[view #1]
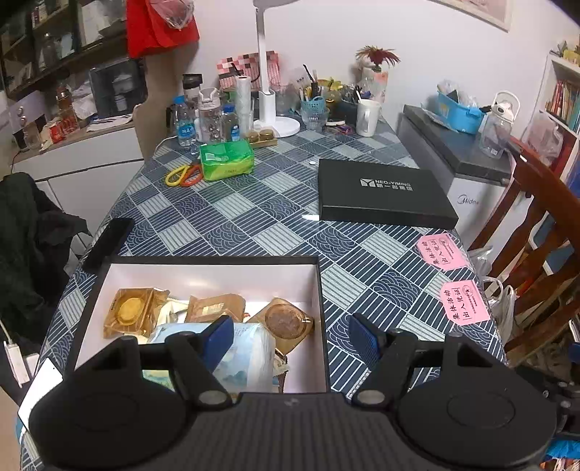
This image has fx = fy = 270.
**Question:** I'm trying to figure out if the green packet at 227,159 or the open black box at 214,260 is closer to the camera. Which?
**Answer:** The open black box is nearer the lens.

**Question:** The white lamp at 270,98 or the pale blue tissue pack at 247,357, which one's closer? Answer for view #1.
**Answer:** The pale blue tissue pack is the nearer one.

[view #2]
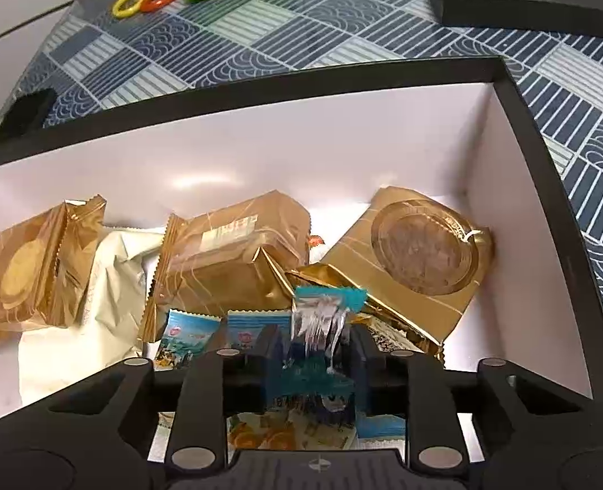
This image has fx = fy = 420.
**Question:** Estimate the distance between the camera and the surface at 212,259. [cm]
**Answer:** The depth is 20.6 centimetres.

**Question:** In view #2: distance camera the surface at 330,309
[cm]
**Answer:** 13.5 centimetres or so.

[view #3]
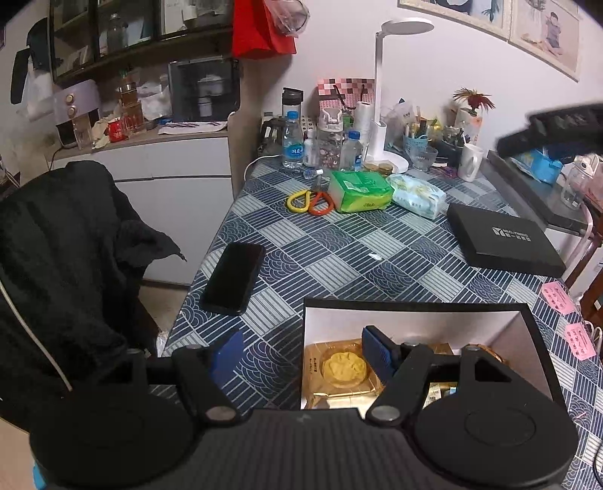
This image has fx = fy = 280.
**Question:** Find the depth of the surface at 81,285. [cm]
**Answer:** The camera is 34.6 centimetres from the surface at 81,285.

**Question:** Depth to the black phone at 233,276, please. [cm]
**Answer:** Somewhere near 47.1 centimetres.

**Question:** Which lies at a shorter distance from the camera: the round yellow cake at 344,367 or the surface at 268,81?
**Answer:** The round yellow cake at 344,367 is nearer.

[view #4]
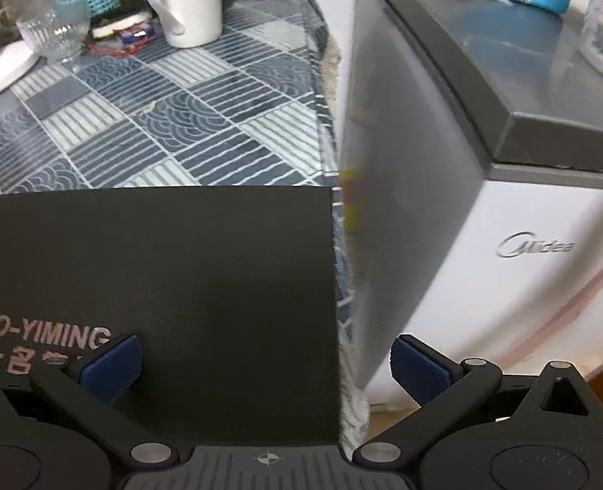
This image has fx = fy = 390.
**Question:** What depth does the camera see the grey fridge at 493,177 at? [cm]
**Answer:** It's about 25.9 centimetres away.

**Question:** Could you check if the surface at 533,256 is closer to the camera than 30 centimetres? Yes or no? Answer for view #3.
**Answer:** No.

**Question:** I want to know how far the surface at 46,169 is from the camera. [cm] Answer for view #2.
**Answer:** Around 21.5 centimetres.

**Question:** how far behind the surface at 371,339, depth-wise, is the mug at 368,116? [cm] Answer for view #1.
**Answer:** Approximately 68.1 centimetres.

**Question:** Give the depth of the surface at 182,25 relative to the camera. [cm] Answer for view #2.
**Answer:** Roughly 42.9 centimetres.

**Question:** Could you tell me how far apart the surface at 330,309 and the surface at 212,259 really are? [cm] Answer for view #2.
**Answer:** It comes to 8.9 centimetres.

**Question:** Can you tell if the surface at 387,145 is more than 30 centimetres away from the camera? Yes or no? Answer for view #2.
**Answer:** No.

